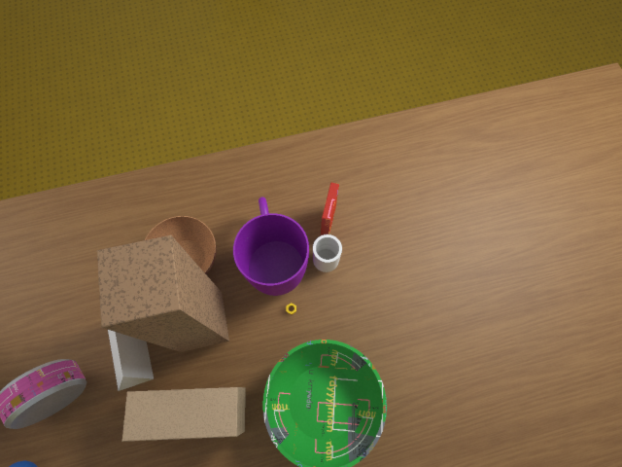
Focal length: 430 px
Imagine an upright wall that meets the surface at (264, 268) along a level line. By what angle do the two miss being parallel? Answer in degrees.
90
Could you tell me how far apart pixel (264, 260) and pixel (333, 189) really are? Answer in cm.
13.8
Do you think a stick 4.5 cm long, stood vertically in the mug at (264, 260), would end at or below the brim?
yes
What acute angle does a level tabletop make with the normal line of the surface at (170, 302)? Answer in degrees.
90
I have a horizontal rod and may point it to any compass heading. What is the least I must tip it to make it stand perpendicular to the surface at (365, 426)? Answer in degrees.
33
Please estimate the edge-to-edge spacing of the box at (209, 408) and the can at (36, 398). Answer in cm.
6.2
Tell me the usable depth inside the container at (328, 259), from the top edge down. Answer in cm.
4.7
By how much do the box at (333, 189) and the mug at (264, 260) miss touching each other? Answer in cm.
2.9
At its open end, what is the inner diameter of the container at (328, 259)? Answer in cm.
3.0
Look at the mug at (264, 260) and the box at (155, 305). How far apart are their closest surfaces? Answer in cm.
3.5
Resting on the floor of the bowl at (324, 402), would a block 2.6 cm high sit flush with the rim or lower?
yes
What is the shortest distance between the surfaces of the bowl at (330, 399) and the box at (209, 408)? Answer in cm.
2.7
